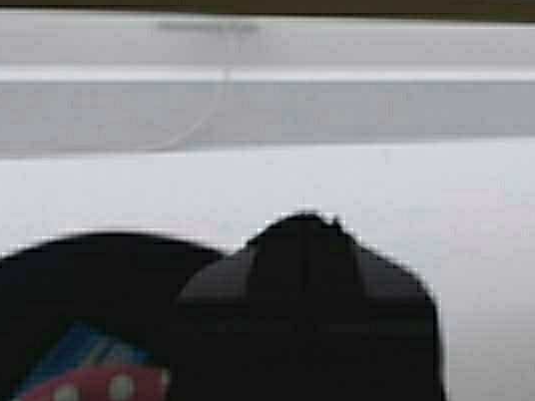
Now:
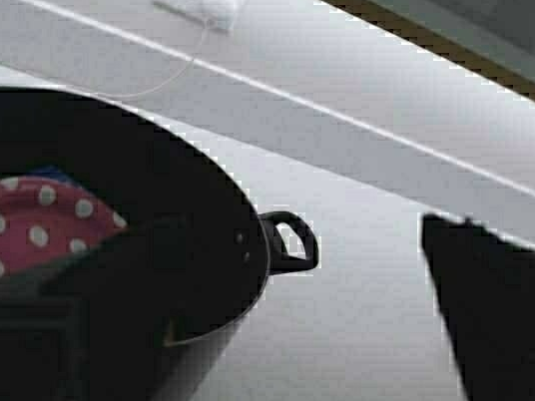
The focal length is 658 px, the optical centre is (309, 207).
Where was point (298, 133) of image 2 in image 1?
[386, 115]
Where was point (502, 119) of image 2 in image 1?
out of view
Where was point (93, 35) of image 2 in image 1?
[101, 89]
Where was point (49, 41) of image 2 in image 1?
[55, 113]
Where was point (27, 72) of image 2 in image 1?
[46, 153]
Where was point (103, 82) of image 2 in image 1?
[134, 135]
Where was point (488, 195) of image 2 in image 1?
out of view
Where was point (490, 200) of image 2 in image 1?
out of view
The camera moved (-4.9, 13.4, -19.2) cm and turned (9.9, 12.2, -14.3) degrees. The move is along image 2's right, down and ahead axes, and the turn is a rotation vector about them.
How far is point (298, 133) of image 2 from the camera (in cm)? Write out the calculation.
In image 1: (386, 115)
Lens distortion: small
With the camera's turn undone = (386, 115) rotated by (-9.9, -12.2, 14.3) degrees = (252, 233)
Parallax in y = 233 - 133 = 100 px
Pixels from centre = 233 - 207 = 26 px
Depth = (focal length * move down - pixels from centre * move ahead) / parallax = (658 * 13.4 - 26 * (-19.2)) / 100 = (8817.2 - (-499.2)) / 100 = 9316.4 / 100 = 93.2 cm
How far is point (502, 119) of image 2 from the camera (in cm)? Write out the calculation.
In image 1: out of view, so can't triangulate
Depth: about 103.1 cm
